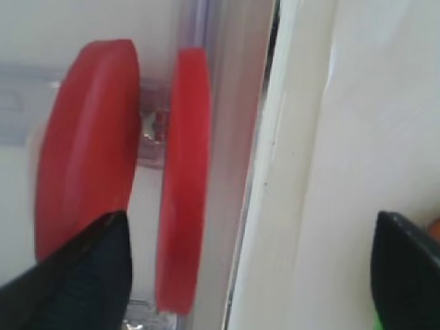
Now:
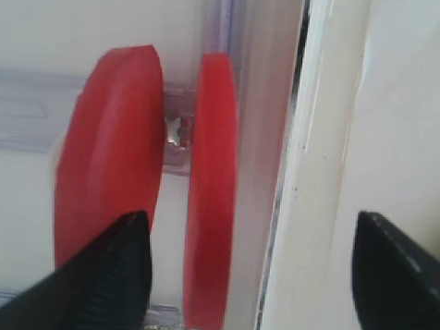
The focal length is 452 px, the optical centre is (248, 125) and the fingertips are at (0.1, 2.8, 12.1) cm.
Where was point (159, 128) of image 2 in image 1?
[135, 122]
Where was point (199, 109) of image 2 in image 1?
[174, 99]
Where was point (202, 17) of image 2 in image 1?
[179, 15]
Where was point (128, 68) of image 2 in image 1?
[107, 59]
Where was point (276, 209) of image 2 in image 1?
[246, 203]
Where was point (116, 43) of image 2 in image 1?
[95, 37]
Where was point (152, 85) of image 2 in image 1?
[129, 79]
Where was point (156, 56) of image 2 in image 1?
[134, 51]
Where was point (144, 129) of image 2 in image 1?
[121, 120]
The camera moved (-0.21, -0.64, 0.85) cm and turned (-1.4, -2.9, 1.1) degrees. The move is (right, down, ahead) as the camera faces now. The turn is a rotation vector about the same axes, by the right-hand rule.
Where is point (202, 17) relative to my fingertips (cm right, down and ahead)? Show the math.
Same point in image 1: (179, 15)
Lens distortion: small
Corrected for the turn = (179, 15) rotated by (1.4, 2.9, -1.1) degrees = (200, 5)
Disparity in y = 5 - 17 = -12 px
Pixels from centre = 5 - 125 = -120 px
Depth = (focal length * move down - pixels from centre * move ahead) / disparity = (452 * (-0.64) - (-120) * 0.85) / (-12) = (-289.28 - (-102)) / (-12) = -187.28 / (-12) = 15.6 cm
Right of the camera = (x - centre x) * depth / focal length = (202 - 248) * 15.6 / 452 = -1.6 cm
Down from the camera = (y - centre y) * depth / focal length = (17 - 125) * 15.6 / 452 = -3.7 cm
From the fingertips = (right, down, depth) - fingertips = (-1.6, -3.7, 15.6) - (0.1, 2.8, 12.1) = (-1.7, -6.5, 3.5) cm
Between the fingers? no
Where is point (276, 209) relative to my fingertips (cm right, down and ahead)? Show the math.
Same point in image 1: (246, 203)
Lens distortion: small
Corrected for the turn = (246, 203) rotated by (1.4, 2.9, -1.1) degrees = (270, 192)
Disparity in y = 192 - 209 = -17 px
Pixels from centre = 192 - 125 = 67 px
Depth = (focal length * move down - pixels from centre * move ahead) / disparity = (452 * (-0.64) - 67 * 0.85) / (-17) = (-289.28 - 56.95) / (-17) = -346.23 / (-17) = 20.4 cm
Right of the camera = (x - centre x) * depth / focal length = (276 - 248) * 20.4 / 452 = 1.3 cm
Down from the camera = (y - centre y) * depth / focal length = (209 - 125) * 20.4 / 452 = 3.8 cm
From the fingertips = (right, down, depth) - fingertips = (1.3, 3.8, 20.4) - (0.1, 2.8, 12.1) = (1.2, 1.0, 8.3) cm
Between the fingers? no
